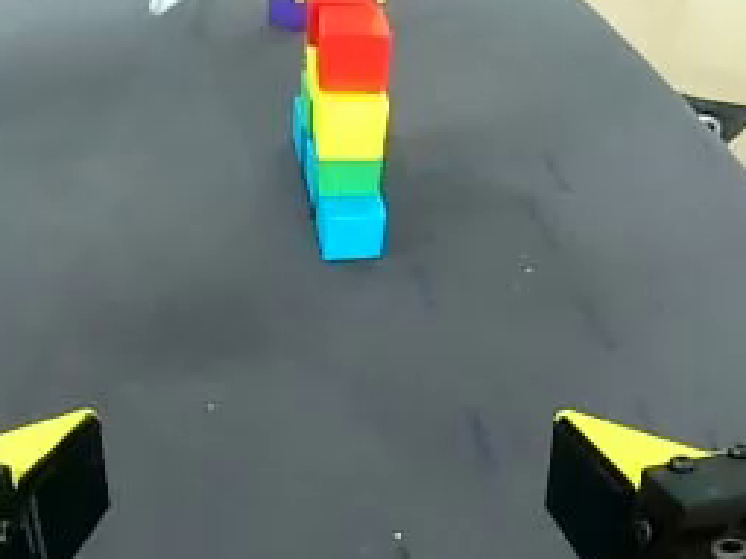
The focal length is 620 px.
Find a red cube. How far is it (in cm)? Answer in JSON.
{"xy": [352, 36], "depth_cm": 25.6}
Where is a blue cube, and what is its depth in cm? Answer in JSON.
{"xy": [352, 223], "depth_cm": 30.5}
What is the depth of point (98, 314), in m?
0.28
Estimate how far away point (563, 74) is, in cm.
48.4
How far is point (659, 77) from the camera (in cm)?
50.3
